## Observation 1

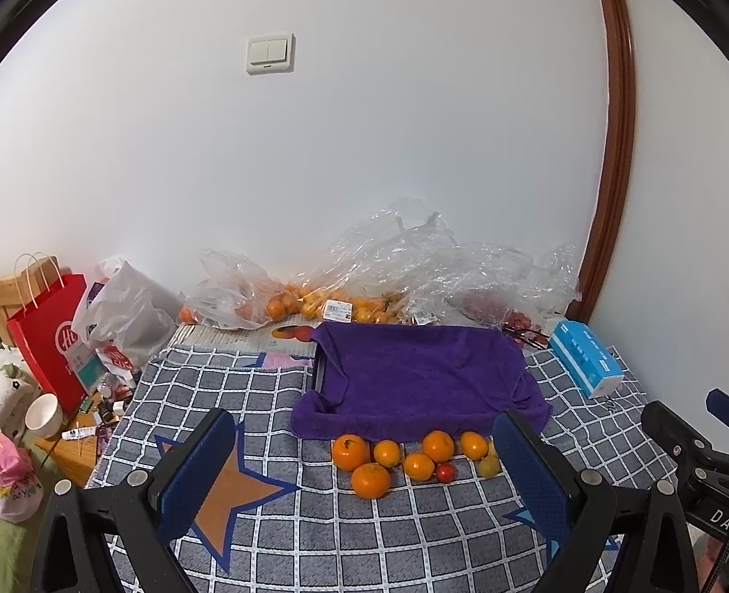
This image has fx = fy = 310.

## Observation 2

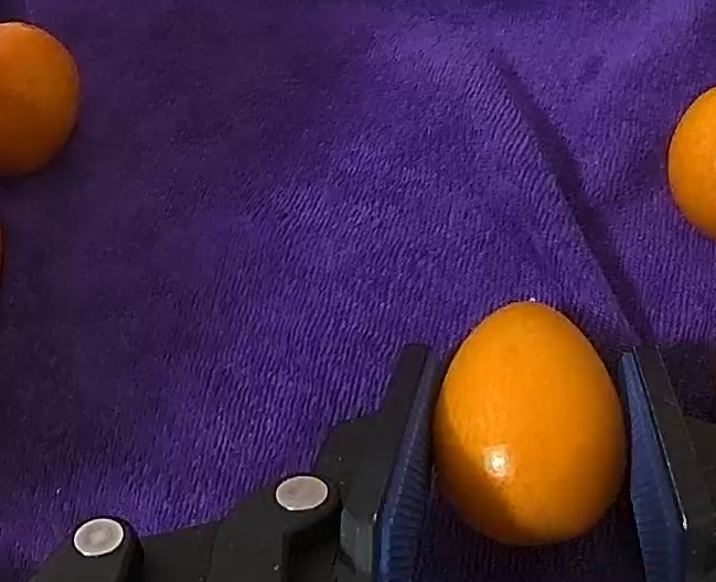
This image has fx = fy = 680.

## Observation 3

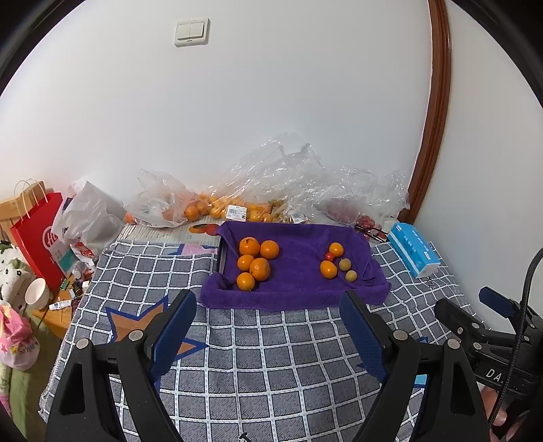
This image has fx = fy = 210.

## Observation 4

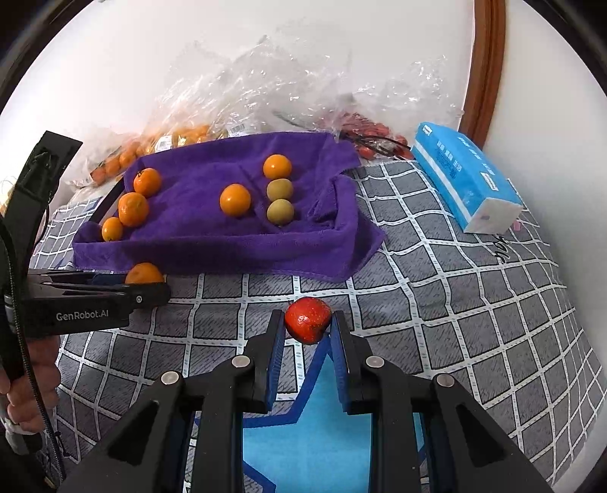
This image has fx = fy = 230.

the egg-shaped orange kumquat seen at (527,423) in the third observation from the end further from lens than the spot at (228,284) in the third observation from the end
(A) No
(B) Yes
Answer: A
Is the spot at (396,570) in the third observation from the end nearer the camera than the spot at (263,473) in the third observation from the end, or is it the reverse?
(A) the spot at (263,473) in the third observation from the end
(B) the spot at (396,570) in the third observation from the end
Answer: B
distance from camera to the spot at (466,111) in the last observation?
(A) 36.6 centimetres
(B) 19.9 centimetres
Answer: A
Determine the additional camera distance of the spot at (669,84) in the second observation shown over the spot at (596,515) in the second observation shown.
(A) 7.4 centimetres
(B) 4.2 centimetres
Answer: B
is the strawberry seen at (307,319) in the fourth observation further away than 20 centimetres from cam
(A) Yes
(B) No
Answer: B
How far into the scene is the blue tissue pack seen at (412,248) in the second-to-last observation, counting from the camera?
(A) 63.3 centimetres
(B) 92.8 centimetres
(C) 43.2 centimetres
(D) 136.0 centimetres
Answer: C
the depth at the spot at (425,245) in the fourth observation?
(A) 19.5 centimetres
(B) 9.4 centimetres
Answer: A
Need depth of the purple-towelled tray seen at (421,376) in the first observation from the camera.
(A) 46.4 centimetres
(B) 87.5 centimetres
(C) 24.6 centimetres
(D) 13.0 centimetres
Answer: A
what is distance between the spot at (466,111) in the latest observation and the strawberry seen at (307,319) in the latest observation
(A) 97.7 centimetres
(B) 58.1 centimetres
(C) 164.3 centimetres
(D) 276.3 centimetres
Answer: B
